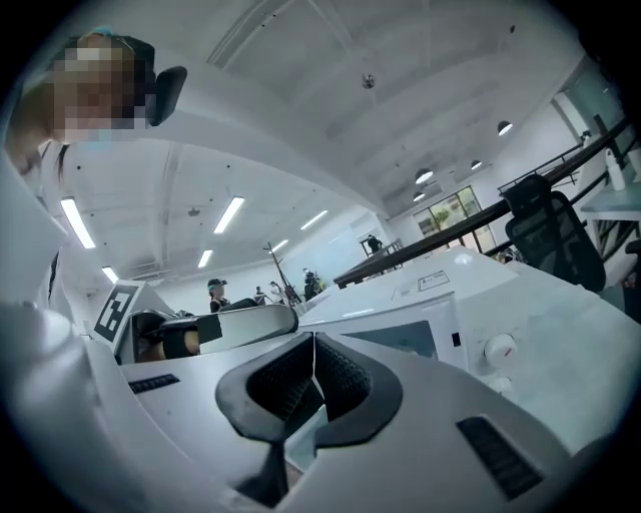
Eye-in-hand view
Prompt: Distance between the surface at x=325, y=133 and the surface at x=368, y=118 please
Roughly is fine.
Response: approximately 0.9 m

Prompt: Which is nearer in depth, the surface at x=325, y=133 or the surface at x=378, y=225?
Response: the surface at x=325, y=133

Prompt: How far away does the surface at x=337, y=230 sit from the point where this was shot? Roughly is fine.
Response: approximately 5.5 m

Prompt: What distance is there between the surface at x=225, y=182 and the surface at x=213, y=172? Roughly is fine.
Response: approximately 0.4 m

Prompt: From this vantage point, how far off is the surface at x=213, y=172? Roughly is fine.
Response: approximately 2.3 m

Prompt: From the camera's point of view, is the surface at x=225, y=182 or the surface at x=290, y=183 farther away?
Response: the surface at x=290, y=183

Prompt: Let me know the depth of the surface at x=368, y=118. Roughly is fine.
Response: approximately 2.3 m

